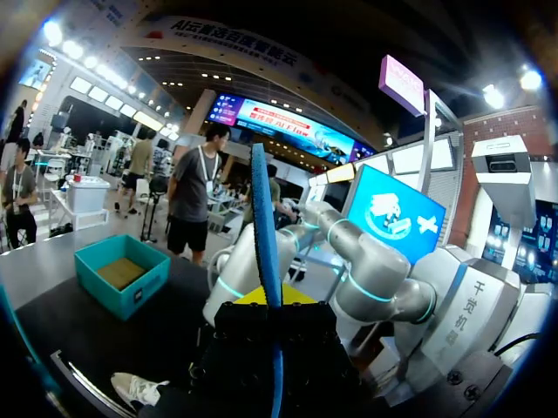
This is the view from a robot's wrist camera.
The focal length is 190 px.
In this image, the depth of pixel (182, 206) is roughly 145 centimetres.
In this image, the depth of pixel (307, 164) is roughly 693 centimetres.
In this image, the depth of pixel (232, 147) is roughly 655 centimetres.
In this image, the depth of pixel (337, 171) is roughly 609 centimetres.
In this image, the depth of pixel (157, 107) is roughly 536 centimetres.
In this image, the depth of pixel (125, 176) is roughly 324 centimetres.
